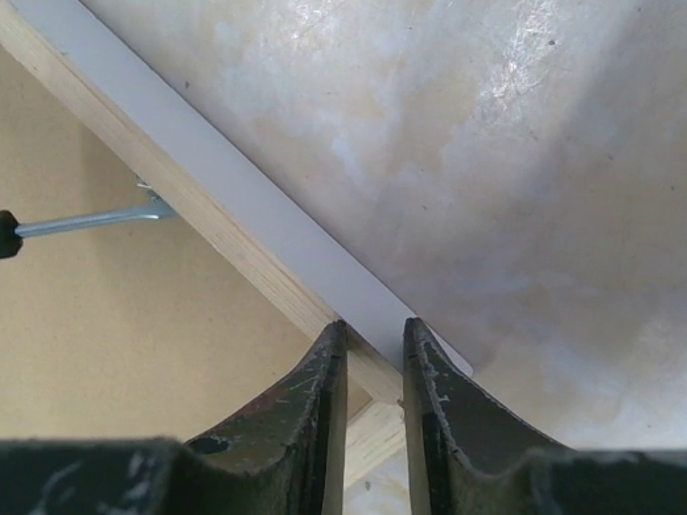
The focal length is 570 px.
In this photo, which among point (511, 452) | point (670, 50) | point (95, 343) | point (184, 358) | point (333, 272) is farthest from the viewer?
point (95, 343)

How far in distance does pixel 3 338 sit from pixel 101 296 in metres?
0.100

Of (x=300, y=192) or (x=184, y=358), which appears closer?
(x=300, y=192)

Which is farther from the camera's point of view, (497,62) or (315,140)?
(315,140)

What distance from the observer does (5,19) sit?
0.538ft

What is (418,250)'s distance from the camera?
0.496ft

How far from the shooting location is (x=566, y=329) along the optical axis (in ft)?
0.453

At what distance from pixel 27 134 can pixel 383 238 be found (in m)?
0.134

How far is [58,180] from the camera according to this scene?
0.207m

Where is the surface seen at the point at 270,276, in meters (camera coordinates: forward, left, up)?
(0.155, 0.019, -0.005)

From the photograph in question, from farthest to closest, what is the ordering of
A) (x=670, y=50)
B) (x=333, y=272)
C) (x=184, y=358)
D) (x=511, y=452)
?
(x=184, y=358) > (x=333, y=272) > (x=670, y=50) > (x=511, y=452)

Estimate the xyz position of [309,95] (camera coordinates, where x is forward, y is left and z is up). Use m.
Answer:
(0.147, 0.008, 0.041)

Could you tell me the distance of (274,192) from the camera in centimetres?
16.1

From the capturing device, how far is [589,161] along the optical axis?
11.7 centimetres

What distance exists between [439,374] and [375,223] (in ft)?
0.202

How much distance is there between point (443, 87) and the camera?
0.127 metres

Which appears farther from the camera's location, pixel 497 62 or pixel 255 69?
pixel 255 69

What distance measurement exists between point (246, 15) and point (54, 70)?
58mm

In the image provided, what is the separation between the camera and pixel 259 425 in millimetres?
82

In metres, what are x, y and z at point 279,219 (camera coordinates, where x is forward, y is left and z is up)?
(0.157, 0.017, 0.010)

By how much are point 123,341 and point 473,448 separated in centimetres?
19.2

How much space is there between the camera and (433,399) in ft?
0.297

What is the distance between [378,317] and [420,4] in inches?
3.05
